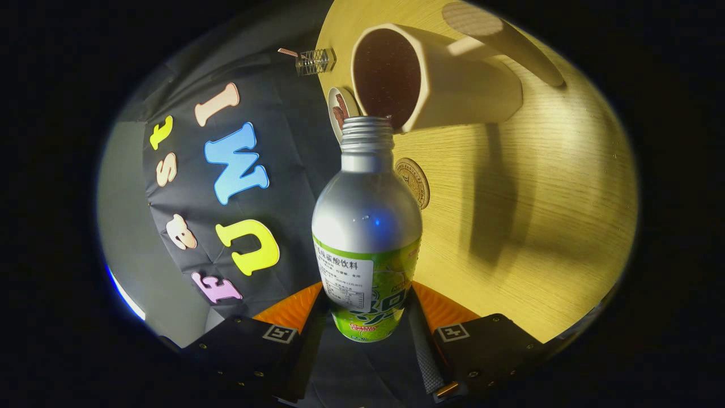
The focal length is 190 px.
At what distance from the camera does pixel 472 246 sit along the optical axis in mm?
279

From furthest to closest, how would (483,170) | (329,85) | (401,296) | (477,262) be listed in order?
(329,85) > (477,262) > (483,170) > (401,296)

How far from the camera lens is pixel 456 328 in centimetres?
6.8

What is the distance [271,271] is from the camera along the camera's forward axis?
30.01 inches

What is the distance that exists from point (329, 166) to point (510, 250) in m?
0.677

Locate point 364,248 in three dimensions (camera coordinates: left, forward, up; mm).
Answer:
(2, 83, -19)

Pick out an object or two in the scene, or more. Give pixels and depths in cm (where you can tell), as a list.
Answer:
- round coaster [414,181]
- wooden table [538,216]
- cup [431,79]
- bottle [366,226]: 8.1 cm

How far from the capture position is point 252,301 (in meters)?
0.772

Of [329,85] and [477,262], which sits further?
[329,85]

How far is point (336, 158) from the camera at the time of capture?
71.1cm

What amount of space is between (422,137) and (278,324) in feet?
1.092

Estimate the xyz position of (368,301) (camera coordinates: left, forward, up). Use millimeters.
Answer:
(0, 100, -62)

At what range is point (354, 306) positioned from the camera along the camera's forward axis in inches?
4.05

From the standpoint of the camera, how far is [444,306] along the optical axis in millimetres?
99

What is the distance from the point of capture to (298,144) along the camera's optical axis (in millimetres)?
653

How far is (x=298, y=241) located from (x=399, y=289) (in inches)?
29.09

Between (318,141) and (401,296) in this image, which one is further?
(318,141)

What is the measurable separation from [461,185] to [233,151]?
0.798m
